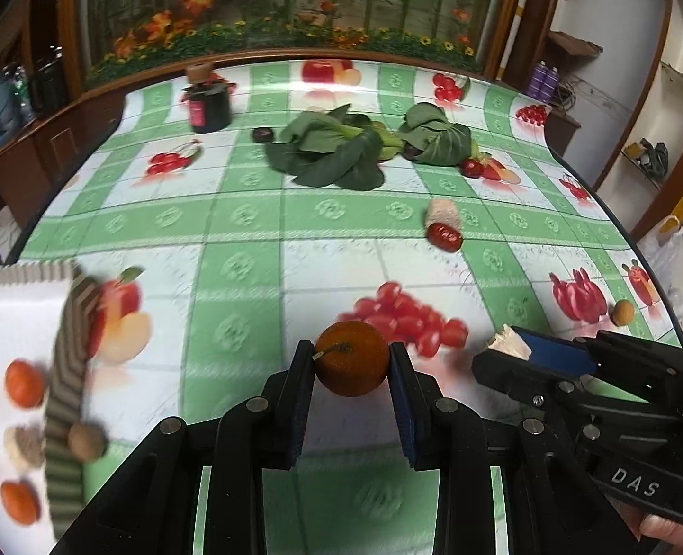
Operator: Please determine how far apart the spot at (139, 421) and the tablecloth at (240, 219) are.
Robot: 16.3 cm
Operator: From where this photo was taken, how far away is the tablecloth at (240, 219)?
Robot: 21.7 cm
Operator: Compute the norm of the vector from the spot at (438, 41) to the spot at (198, 435).
Robot: 143.5 cm
Operator: What's the camera depth reading for the spot at (493, 192)?
Robot: 29.1 cm
Operator: What's the camera's distance to the spot at (198, 435)?
Robot: 6.6 cm
Operator: How much further from the camera does the spot at (438, 41) appear to be than the spot at (378, 494)?
Robot: 79.5 cm
Operator: Can you tell how far the spot at (224, 274) is from the camera?
Robot: 18.4 cm
